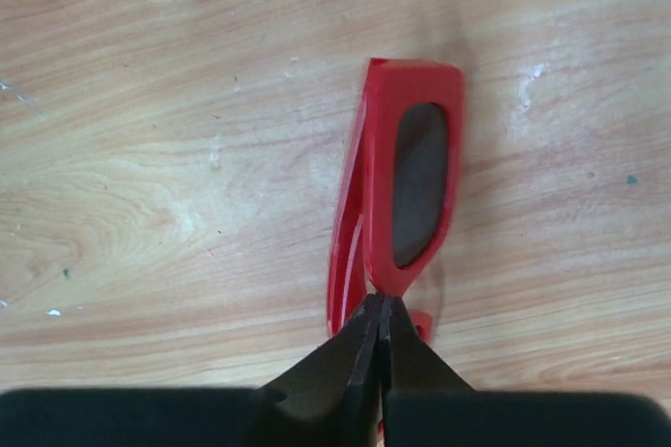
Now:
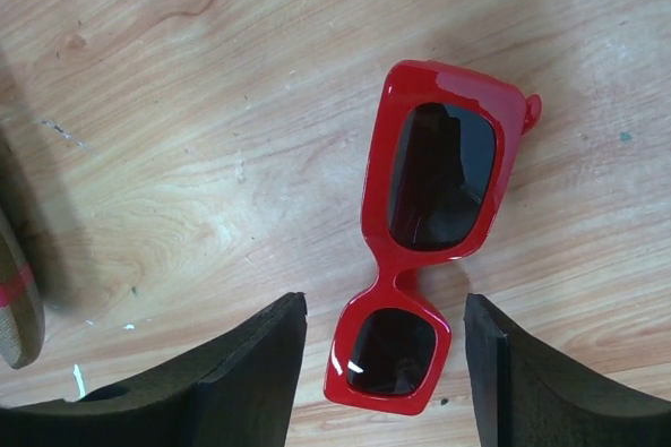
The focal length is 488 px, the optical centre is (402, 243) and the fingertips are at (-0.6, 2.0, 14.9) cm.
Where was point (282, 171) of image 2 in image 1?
[265, 164]
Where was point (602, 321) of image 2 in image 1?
[577, 357]
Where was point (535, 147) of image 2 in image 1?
[540, 178]
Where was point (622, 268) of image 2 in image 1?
[606, 307]
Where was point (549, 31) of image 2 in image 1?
[574, 63]
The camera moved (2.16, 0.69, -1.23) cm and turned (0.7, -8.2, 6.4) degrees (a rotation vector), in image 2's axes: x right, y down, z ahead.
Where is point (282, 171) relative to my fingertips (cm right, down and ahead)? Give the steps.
Same point in image 1: (265, 164)
Lens distortion: small
Corrected for the turn = (265, 164) rotated by (-0.7, 8.2, -6.4) degrees = (331, 184)
Parallax in x = 331 - 282 = 49 px
Pixels from centre = 331 - 402 = -71 px
Depth = (focal length * move right - pixels from centre * move ahead) / parallax = (488 * 2.16 - (-71) * (-1.23)) / 49 = (1054.08 - 87.33) / 49 = 966.75 / 49 = 19.7 cm
Right of the camera = (x - centre x) * depth / focal length = (282 - 402) * 19.7 / 488 = -4.8 cm
Down from the camera = (y - centre y) * depth / focal length = (171 - 243) * 19.7 / 488 = -2.9 cm
Offset = (right, down, depth) - fingertips = (-4.8, -2.9, 19.7) - (-0.6, 2.0, 14.9) = (-4.2, -4.9, 4.8) cm
Between the fingers? no
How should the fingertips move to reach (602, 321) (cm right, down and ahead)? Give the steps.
Same point in image 1: (577, 357)
Lens distortion: small
Corrected for the turn = (577, 357) rotated by (-0.7, 8.2, -6.4) degrees = (674, 345)
Parallax in x = 674 - 602 = 72 px
Pixels from centre = 674 - 402 = 272 px
Depth = (focal length * move right - pixels from centre * move ahead) / parallax = (488 * 2.16 - 272 * (-1.23)) / 72 = (1054.08 - (-334.56)) / 72 = 1388.64 / 72 = 19.3 cm
Right of the camera = (x - centre x) * depth / focal length = (602 - 402) * 19.3 / 488 = 7.9 cm
Down from the camera = (y - centre y) * depth / focal length = (321 - 243) * 19.3 / 488 = 3.1 cm
Offset = (right, down, depth) - fingertips = (7.9, 3.1, 19.3) - (-0.6, 2.0, 14.9) = (8.5, 1.1, 4.4) cm
Between the fingers? no
